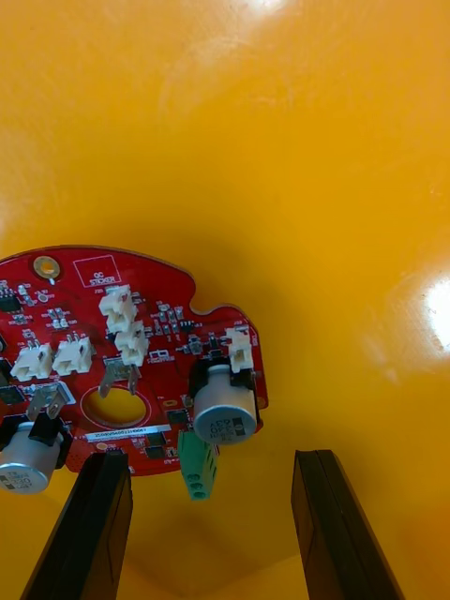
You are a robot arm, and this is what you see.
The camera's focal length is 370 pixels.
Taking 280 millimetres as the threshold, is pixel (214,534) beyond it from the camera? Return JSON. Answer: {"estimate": false}
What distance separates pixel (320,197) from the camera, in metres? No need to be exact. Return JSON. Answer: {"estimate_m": 0.09}
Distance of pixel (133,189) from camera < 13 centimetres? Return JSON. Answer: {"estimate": true}
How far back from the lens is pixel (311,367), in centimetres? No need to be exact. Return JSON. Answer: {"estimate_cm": 11}
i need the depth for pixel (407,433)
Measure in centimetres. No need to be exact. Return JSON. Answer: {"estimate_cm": 12}
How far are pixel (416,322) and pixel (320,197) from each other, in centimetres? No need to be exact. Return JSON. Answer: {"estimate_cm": 5}
